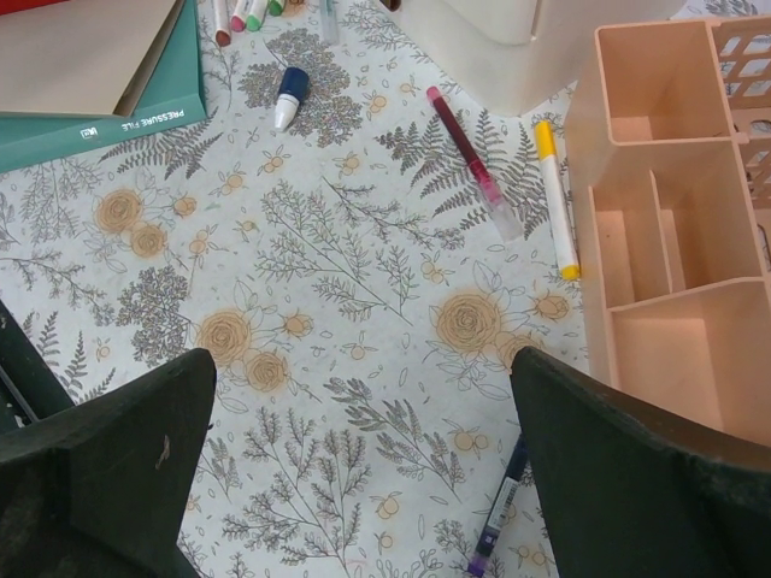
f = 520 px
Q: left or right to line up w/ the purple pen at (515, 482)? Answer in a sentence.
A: In this image, the purple pen at (515, 482) sits on the gripper's right.
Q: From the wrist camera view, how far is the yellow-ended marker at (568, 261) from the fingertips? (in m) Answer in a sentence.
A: Right now, the yellow-ended marker is 0.241 metres from the gripper tips.
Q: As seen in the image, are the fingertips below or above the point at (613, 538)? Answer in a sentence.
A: The fingertips appear above the point at (613, 538) in the image.
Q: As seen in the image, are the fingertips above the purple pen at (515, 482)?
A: Yes.
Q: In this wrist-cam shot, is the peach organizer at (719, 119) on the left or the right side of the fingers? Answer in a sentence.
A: From the hand's current position, the peach organizer is to the right.
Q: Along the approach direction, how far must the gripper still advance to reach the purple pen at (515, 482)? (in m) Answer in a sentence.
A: Moving straight along its axis, the tool tip reaches the level of the purple pen at (515, 482) after 0.030 metres.
